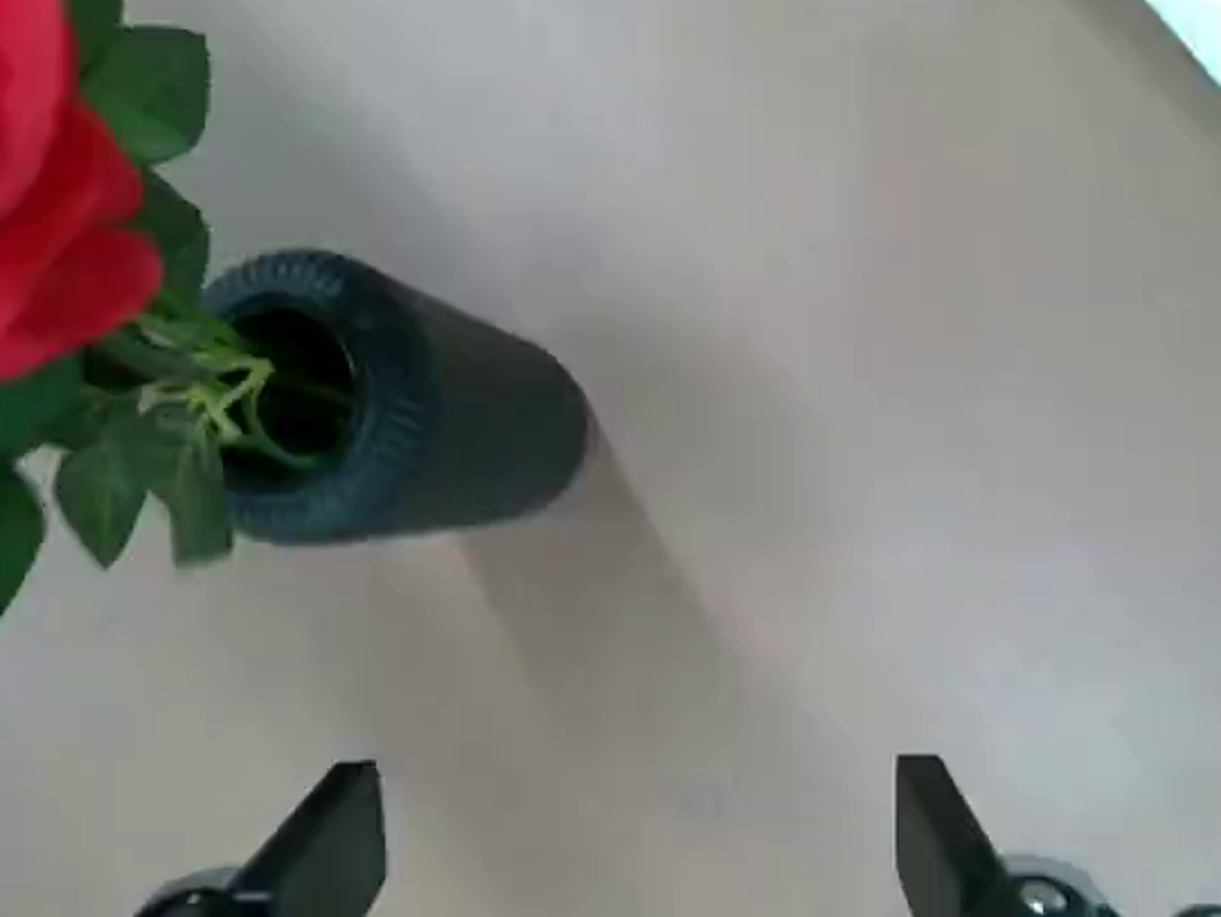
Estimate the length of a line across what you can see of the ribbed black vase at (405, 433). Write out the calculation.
Physical size ≈ 9.3 cm
Edges: (388, 278), (416, 529)
Size in pixels = √((416 - 388)² + (529 - 278)²) = 253 px
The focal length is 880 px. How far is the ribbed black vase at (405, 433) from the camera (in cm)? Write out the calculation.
Depth = focal length × physical size / size in pixels = 880 × 9.3 / 253 = 32.3 cm
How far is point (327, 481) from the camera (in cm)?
29.1
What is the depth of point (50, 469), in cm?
50.0
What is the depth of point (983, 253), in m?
0.432
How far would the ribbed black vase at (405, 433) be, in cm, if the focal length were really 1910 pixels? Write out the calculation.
Depth = focal length × physical size / size in pixels = 1910 × 9.3 / 253 = 70.2 cm
